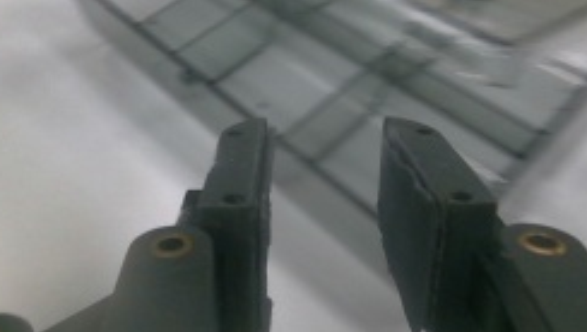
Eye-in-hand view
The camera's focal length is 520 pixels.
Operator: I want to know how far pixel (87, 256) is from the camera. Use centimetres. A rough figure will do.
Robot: 17 cm.
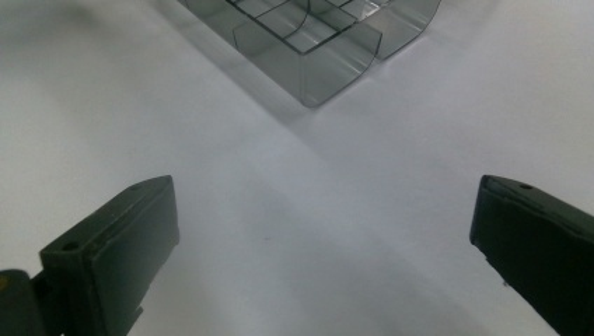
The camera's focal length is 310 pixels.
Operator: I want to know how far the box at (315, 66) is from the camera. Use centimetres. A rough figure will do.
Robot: 15 cm.
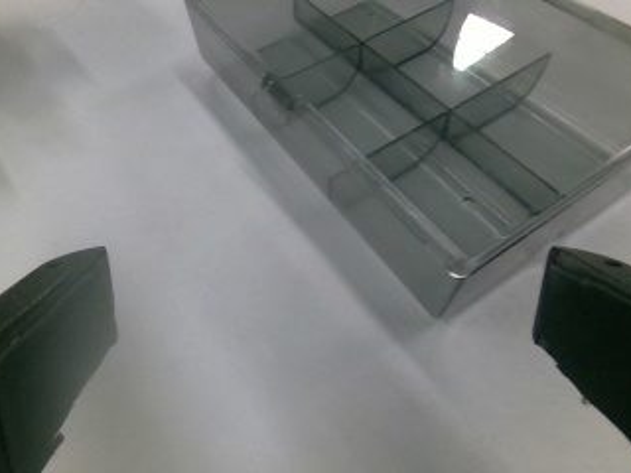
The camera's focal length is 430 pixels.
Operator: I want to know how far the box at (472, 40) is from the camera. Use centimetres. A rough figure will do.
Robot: 23 cm.
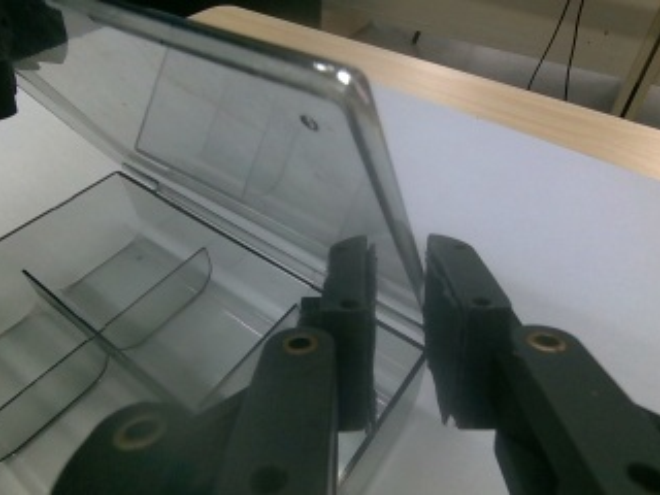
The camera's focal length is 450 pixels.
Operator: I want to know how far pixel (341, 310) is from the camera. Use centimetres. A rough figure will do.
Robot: 8 cm.
